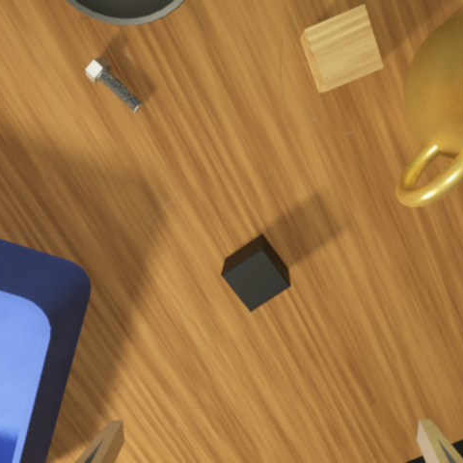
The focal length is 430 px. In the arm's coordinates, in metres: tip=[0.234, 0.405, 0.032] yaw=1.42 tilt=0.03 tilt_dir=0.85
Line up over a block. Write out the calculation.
Block: pixel (256, 273)
Spot straight below the gripper: (268, 297)
Gap right in the image: about -0.007 m
Gap up in the image: about 0.016 m
Image right, in the arm's axes = (cos(yaw), sin(yaw)) = (cos(1.42), sin(1.42)) = (0.150, 0.989)
Image up, in the arm's axes = (-sin(yaw), cos(yaw)) = (-0.989, 0.150)
Move = gap right * image right + gap up * image up = -0.007 * (0.150, 0.989) + 0.016 * (-0.989, 0.150) = (-0.017, -0.005) m
New position = tip + move = (0.234, 0.405) + (-0.017, -0.005) = (0.217, 0.400) m
Length of the move = sqrt((-0.017)^2 + (-0.005)^2) = 0.018 m
Lined up before moving (within 0.02 m)? 0.018 < 0.02, so yes
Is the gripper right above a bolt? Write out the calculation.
Bolt: pixel (108, 79)
Spot straight below the gripper: (268, 297)
Gap right in the image: about -0.089 m
Gap up in the image: about 0.125 m
Image right, in the arm's axes = (cos(yaw), sin(yaw)) = (cos(1.42), sin(1.42)) = (0.150, 0.989)
Image up, in the arm's axes = (-sin(yaw), cos(yaw)) = (-0.989, 0.150)
Move = gap right * image right + gap up * image up = -0.089 * (0.150, 0.989) + 0.125 * (-0.989, 0.150) = (-0.137, -0.069) m
New position = tip + move = (0.234, 0.405) + (-0.137, -0.069) = (0.097, 0.336) m
Length of the move = sqrt((-0.137)^2 + (-0.069)^2) = 0.153 m
Lined up (within 0.02 m)? 0.153 >= 0.02, so no
